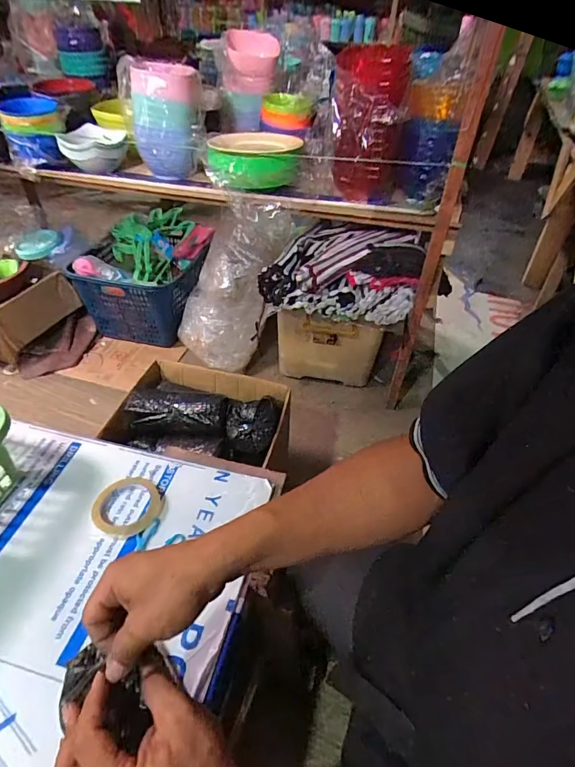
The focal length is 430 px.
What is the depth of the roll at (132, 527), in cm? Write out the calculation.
Endpoints: (91, 507), (163, 507)
True size ≈ 11.1 cm
Size in the image = 163 − 91 = 72 px
Depth = focal length × true size ÷ size in the image = 430 × 11.1 ÷ 72 = 66.3 cm
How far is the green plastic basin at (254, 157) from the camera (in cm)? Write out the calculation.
Endpoints: (205, 161), (300, 161)
True size ≈ 25.2 cm
Size in the image = 300 − 205 = 95 px
Depth = focal length × true size ÷ size in the image = 430 × 25.2 ÷ 95 = 114.1 cm
